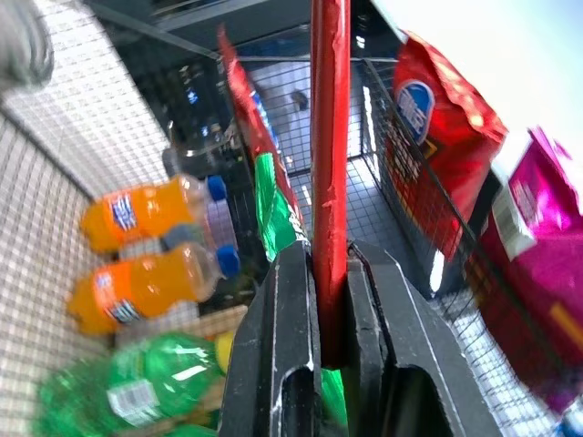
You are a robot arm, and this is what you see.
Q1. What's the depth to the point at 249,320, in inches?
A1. 2.7

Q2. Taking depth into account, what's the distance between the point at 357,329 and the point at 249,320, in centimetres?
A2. 2.0

